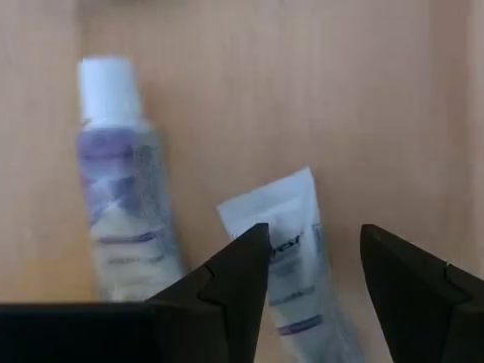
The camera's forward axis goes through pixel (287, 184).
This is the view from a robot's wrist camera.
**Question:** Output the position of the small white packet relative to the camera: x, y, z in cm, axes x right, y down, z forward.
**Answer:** (-0.2, 0.7, 11.3)

